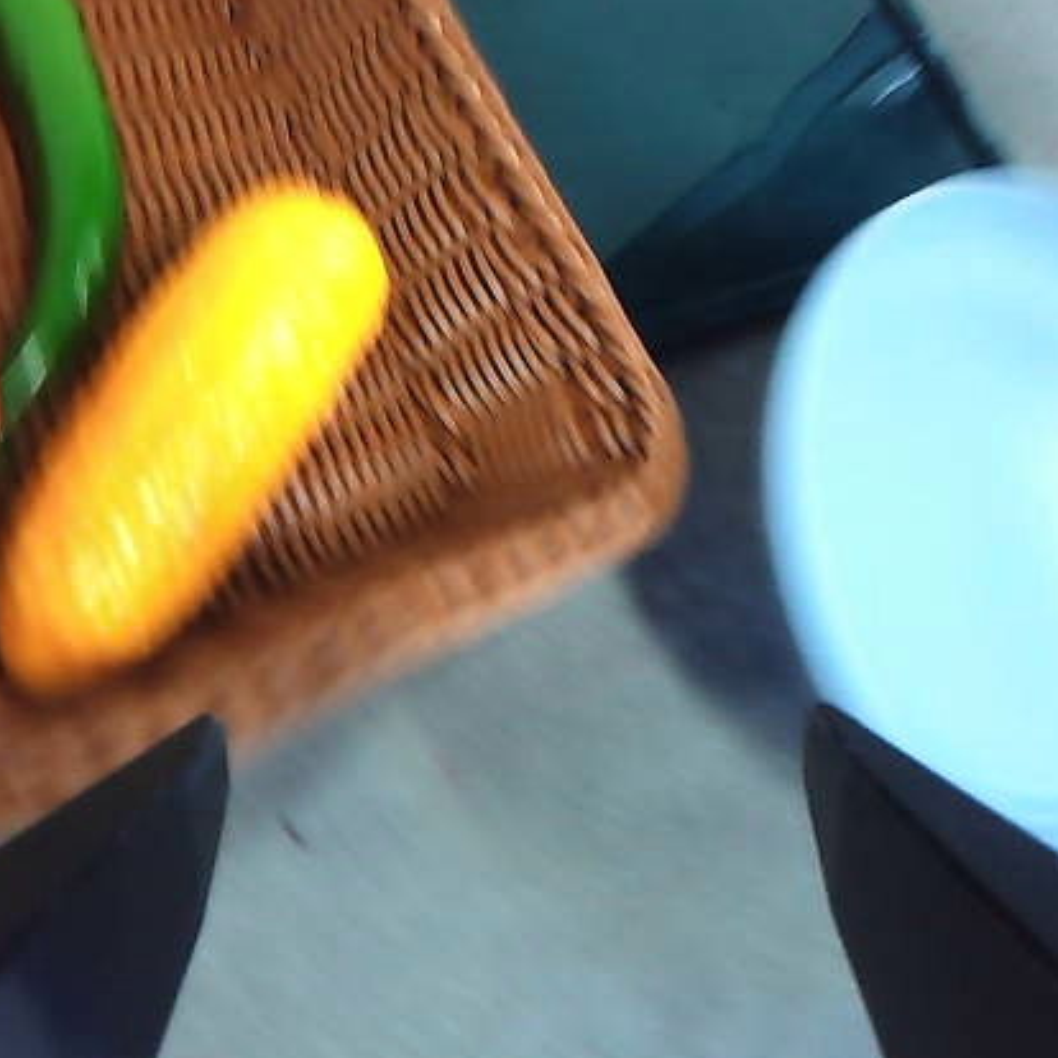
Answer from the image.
[request] How wide do my fingers need to spread to hold the corn seen at (221, 379)? Tell me briefly.
[reply] The breadth of the corn seen at (221, 379) is about 0.047 metres.
[request] Estimate the camera's range to the basket seen at (497, 461). Tell me briefly.
[reply] Relative to the camera, the basket seen at (497, 461) sits at a depth of 0.324 metres.
[request] Give an estimate of the overall length of the corn seen at (221, 379). Tell me briefly.
[reply] The actual length of the corn seen at (221, 379) is close to 0.136 metres.
[request] How far into the scene is the corn seen at (221, 379), counting from the camera? Tell me briefly.
[reply] The estimated depth of the corn seen at (221, 379) from the camera is 0.260 metres.
